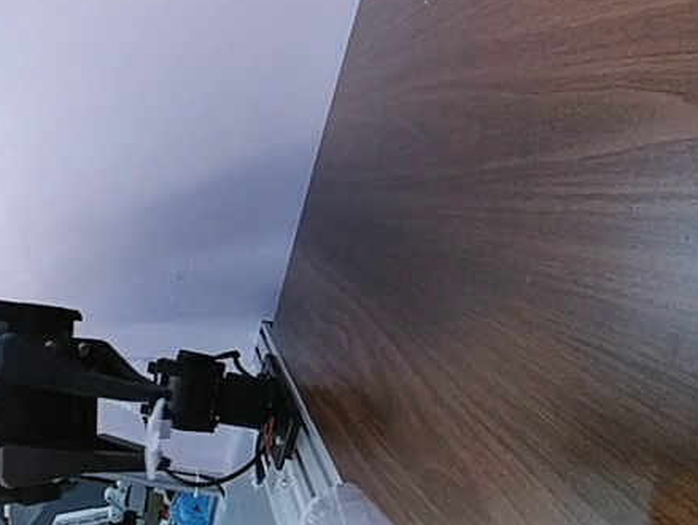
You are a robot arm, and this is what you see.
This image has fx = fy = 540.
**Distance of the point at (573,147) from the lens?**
234 mm

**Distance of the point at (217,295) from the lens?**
794 mm

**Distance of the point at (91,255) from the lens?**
735 mm

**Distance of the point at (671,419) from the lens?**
152 mm

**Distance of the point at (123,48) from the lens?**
689 mm

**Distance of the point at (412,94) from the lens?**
445 mm

